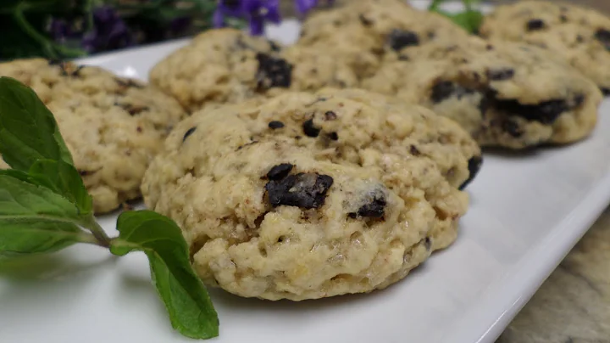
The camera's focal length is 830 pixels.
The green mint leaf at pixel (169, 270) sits 15.4 cm from the camera.
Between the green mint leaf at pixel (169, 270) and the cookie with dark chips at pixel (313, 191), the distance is 3.1 cm.
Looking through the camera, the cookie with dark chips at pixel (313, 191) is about 16.2 cm away.
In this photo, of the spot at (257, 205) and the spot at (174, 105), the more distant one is the spot at (174, 105).
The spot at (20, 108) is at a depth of 16.4 cm.
